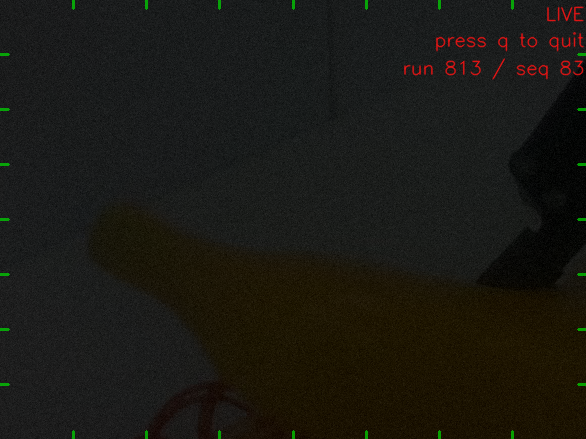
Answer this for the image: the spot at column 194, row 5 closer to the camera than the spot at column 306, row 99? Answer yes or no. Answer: yes
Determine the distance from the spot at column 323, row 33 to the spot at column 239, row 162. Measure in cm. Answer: 9.0 centimeters
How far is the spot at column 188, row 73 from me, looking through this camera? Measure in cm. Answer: 58.3 centimeters
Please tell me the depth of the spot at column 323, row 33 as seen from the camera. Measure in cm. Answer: 66.3 centimeters
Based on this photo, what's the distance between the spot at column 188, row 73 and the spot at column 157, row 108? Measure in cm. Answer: 2.5 centimeters
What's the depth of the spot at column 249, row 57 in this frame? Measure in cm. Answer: 61.7 centimeters
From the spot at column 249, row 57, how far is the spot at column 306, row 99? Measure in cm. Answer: 5.7 centimeters
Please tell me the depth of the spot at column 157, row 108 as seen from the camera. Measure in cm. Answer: 57.2 centimeters
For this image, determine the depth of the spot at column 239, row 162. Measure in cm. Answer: 63.1 centimeters
